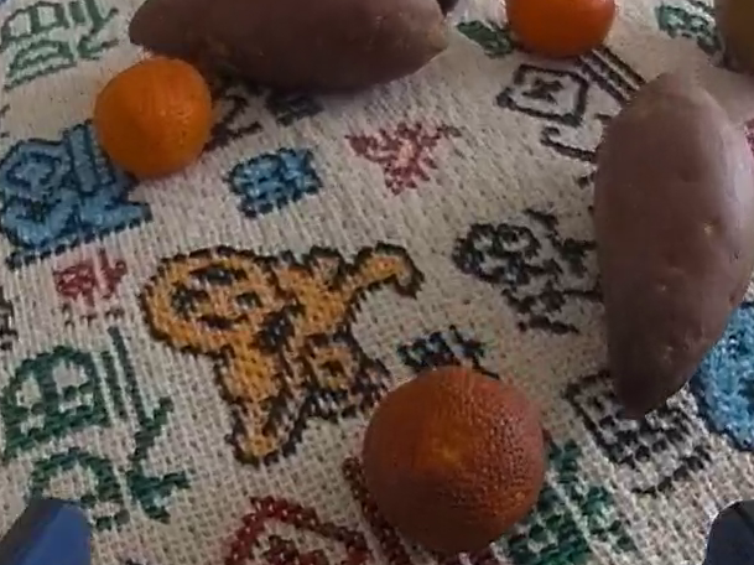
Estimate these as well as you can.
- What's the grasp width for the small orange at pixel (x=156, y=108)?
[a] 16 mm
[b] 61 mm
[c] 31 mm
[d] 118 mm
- c
